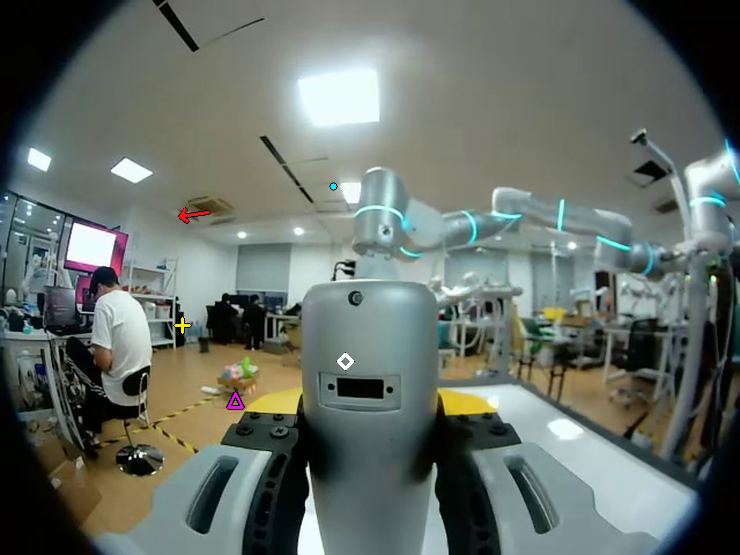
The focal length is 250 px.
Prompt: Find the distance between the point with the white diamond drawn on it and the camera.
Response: 0.07 m

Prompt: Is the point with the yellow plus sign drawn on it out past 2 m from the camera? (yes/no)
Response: yes

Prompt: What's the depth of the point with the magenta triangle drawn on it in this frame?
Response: 2.01 m

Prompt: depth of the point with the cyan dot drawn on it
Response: 3.16 m

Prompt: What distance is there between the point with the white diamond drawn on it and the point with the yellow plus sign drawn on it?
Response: 5.40 m

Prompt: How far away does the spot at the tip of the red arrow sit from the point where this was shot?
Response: 3.49 m

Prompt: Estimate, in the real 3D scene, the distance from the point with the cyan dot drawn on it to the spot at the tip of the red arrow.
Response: 3.21 m

